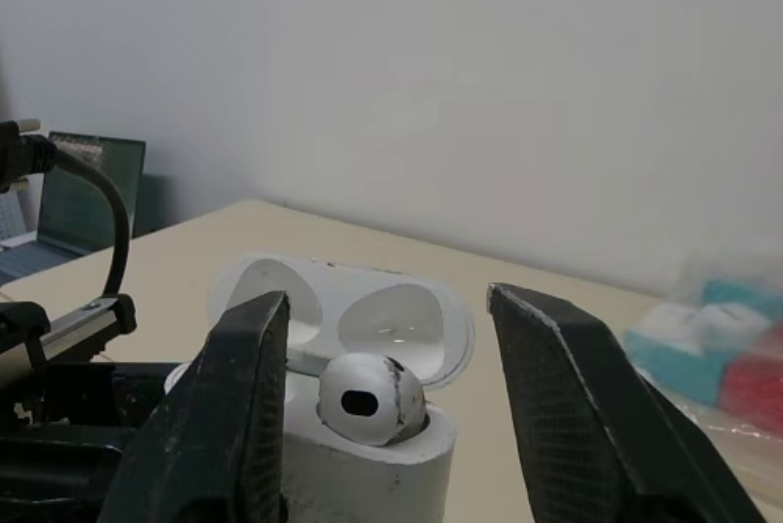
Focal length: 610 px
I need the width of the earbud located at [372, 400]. 1.7 centimeters.
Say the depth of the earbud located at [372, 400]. 9.8 centimeters.
